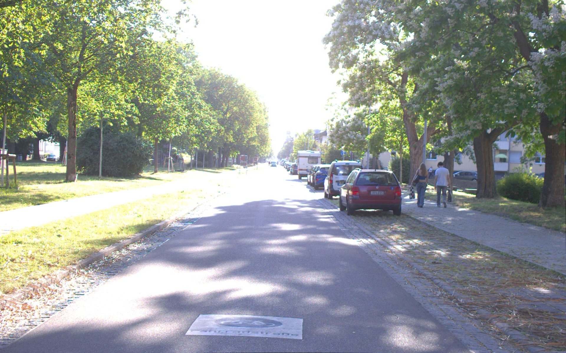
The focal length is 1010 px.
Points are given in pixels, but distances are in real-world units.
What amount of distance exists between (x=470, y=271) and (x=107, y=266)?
17.8 feet

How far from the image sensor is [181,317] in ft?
31.8

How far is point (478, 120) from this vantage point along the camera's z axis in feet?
115

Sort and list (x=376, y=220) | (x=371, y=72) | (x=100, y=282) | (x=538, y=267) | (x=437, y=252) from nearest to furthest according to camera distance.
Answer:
1. (x=100, y=282)
2. (x=538, y=267)
3. (x=437, y=252)
4. (x=376, y=220)
5. (x=371, y=72)

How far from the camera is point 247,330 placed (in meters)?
8.91

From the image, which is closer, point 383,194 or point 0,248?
point 0,248

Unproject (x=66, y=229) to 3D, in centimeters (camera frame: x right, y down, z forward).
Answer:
(-408, 108, 1920)

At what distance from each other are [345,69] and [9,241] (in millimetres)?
47336

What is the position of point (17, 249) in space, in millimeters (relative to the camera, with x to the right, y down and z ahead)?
(-3863, 1113, 14809)

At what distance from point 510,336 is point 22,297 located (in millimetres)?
4885

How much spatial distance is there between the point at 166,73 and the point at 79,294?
28952 millimetres

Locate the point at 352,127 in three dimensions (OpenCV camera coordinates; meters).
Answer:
(5.63, -3.57, 79.67)

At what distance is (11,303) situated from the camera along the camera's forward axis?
9877mm

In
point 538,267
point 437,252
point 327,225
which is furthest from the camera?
point 327,225

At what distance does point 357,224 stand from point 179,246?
10768mm

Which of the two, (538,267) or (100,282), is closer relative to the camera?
(100,282)

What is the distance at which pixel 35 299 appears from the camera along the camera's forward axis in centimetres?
1064

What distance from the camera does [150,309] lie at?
1012 centimetres

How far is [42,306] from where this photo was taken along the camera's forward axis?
1024 cm

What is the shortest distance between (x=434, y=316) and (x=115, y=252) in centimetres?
671

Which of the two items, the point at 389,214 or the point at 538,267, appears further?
the point at 389,214

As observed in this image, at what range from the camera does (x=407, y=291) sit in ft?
41.7

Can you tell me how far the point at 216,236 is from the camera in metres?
21.0
